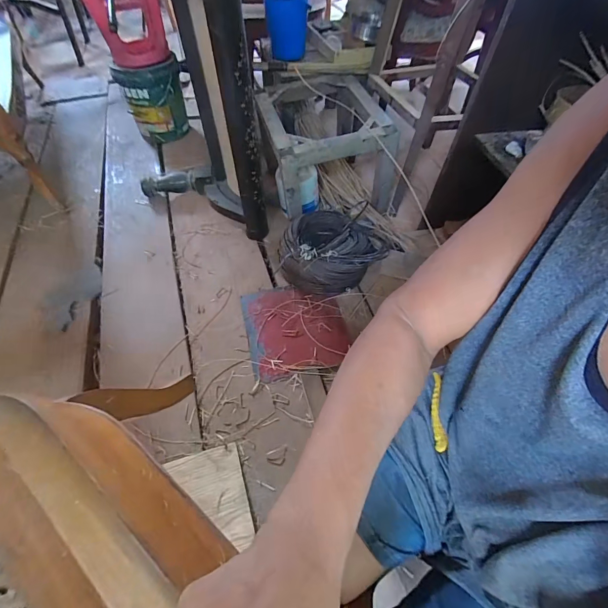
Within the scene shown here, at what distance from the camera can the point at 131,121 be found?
1671mm

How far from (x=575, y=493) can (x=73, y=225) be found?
153.8 centimetres

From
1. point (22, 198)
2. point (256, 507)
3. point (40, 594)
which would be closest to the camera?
point (40, 594)

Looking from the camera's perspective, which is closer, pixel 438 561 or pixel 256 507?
pixel 438 561

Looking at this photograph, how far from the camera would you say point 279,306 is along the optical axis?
110.4 centimetres

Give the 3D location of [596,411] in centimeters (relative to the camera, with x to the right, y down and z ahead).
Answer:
(18.9, 6.9, 21.8)

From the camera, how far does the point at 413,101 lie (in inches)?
79.10

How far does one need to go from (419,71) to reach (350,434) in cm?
155.6

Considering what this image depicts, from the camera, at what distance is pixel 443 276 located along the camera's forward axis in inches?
12.24

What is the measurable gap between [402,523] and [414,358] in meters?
0.22

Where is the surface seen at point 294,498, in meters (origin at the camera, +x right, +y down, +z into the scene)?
(-0.006, 0.132, 0.233)

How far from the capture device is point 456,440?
0.39 m

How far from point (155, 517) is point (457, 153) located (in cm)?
116.0

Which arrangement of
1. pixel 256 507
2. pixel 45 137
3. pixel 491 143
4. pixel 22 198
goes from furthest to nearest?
pixel 45 137 → pixel 22 198 → pixel 491 143 → pixel 256 507

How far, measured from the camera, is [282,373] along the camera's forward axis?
980 mm

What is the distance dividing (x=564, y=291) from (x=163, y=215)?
4.602 ft

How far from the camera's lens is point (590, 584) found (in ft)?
0.87

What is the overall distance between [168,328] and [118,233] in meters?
0.48

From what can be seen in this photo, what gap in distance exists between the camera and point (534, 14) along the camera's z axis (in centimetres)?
78.9

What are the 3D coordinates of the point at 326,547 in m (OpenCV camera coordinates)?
(0.014, 0.154, 0.217)

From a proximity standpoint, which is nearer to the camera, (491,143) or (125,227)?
(491,143)

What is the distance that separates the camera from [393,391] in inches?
11.93
